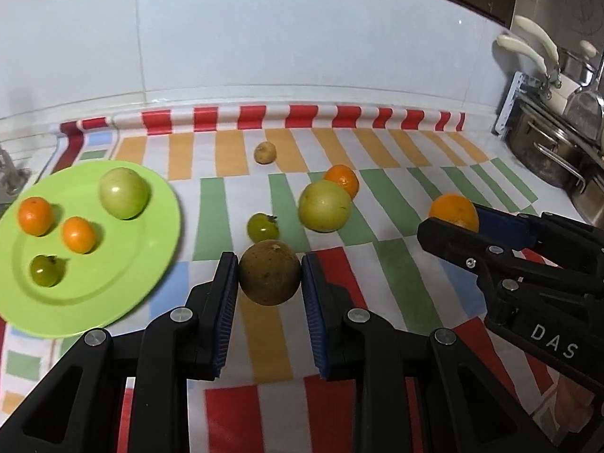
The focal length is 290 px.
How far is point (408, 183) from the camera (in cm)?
34.6
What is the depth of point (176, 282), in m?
0.220
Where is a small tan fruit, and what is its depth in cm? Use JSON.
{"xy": [266, 153], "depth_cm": 34.4}
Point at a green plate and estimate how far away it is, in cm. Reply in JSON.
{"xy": [103, 283], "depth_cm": 20.5}
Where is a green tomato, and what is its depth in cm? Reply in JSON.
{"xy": [261, 227], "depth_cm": 24.6}
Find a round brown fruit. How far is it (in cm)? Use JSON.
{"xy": [268, 266], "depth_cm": 10.9}
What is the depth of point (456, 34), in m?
0.384
